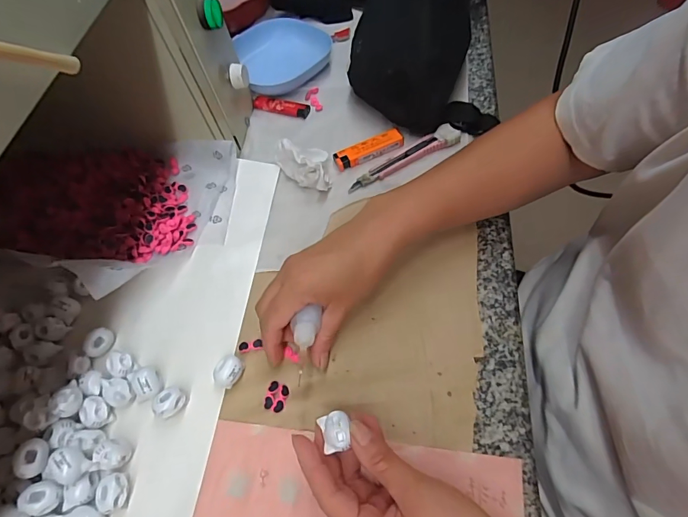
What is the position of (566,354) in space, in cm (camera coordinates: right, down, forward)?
(19.2, 8.3, 35.3)

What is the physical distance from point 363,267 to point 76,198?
0.341m

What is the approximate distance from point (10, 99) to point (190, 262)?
0.214 meters

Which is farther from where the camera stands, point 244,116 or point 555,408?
point 244,116

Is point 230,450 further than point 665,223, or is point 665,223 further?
point 230,450

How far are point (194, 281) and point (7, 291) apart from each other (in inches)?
6.88

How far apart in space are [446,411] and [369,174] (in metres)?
0.252

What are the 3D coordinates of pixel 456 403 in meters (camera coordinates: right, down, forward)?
(0.088, 0.113, 0.320)

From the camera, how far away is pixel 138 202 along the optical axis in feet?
1.402

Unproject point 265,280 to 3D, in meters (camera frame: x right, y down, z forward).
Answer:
(-0.078, 0.021, 0.404)

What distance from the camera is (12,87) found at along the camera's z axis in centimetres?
21.0

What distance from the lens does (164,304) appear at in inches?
15.36

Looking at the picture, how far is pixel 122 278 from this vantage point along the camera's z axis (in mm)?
346

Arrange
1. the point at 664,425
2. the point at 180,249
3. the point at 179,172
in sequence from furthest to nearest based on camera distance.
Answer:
1. the point at 179,172
2. the point at 180,249
3. the point at 664,425

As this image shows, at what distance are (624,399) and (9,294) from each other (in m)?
0.519

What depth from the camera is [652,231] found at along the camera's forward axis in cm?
25.9

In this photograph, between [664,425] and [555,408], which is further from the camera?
[555,408]

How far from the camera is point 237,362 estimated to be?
13.75 inches

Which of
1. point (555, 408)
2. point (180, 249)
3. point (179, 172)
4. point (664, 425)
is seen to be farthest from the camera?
point (179, 172)

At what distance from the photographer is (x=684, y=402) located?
239 mm

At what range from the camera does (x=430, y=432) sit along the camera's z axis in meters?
0.316

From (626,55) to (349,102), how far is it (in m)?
0.296

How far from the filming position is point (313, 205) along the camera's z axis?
1.439 ft
